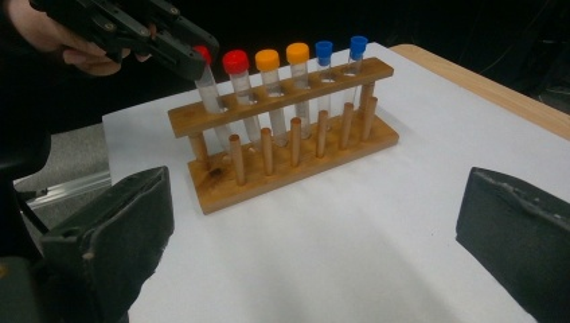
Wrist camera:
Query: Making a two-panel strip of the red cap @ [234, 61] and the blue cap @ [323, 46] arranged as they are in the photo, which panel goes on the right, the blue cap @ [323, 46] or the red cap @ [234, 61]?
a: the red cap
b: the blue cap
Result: b: the blue cap
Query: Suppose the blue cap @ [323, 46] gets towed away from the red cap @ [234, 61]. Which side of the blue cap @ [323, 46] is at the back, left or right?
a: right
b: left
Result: b: left
